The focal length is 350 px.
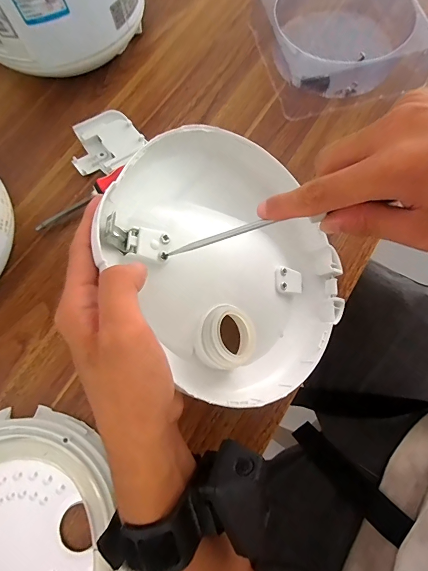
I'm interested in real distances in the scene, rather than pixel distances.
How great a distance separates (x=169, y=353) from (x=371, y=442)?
0.323 meters

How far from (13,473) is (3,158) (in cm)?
32.3

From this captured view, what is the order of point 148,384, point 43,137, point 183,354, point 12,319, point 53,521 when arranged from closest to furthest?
point 148,384, point 183,354, point 53,521, point 12,319, point 43,137

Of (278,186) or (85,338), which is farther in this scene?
(278,186)

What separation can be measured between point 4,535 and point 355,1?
2.236 feet

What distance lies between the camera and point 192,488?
0.690 ft

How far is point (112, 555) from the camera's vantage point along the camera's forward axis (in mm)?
197

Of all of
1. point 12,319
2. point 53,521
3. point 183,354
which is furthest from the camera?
point 12,319

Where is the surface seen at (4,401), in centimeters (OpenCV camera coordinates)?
(-18.8, 10.4, 31.7)

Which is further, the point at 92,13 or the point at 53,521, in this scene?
the point at 92,13

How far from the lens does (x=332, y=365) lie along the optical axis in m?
0.466

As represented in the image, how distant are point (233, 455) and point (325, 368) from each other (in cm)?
30.2

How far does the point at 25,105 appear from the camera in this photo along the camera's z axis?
1.378 feet

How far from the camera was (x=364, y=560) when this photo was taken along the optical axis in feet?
1.230

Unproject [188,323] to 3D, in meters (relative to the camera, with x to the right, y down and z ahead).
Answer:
(-0.018, 0.027, 0.253)

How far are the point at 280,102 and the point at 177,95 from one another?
0.123 metres

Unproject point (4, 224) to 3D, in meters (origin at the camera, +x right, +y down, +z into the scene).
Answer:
(-0.191, -0.056, 0.319)

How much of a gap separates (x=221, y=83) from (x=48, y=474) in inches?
17.55

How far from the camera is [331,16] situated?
450mm

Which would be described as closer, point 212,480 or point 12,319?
point 212,480

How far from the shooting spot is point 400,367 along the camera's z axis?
45.1 centimetres

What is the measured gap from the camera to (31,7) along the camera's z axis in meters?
0.336

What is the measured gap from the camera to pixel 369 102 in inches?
15.53
